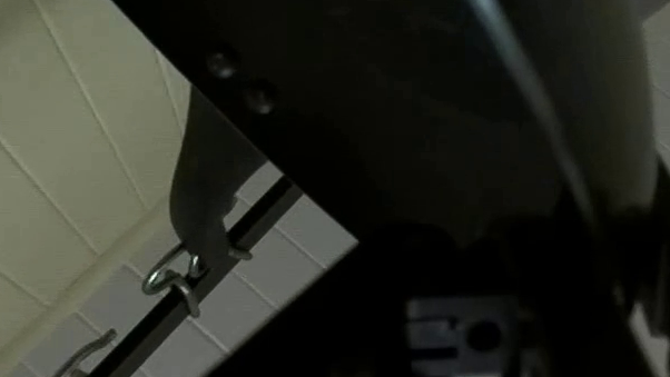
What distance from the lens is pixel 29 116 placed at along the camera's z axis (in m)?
0.753

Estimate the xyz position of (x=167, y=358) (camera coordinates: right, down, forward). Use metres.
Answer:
(-0.210, 0.217, 1.125)

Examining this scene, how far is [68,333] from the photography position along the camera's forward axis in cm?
114.3

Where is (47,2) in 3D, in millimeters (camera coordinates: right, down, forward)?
(-218, -144, 654)

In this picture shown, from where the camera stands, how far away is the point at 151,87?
2.931 feet

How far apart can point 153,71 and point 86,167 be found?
12.9cm

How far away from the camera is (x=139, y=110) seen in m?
0.910

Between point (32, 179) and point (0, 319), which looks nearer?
point (32, 179)

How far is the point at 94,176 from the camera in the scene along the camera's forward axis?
943 millimetres

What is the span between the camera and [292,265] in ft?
3.791

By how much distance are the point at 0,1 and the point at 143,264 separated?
599 millimetres

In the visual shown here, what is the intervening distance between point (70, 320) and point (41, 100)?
18.66 inches

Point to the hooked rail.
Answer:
[140,340]

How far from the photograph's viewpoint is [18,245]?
92.5cm

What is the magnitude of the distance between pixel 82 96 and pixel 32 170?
9.2cm

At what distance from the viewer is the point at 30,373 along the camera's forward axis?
3.716 feet
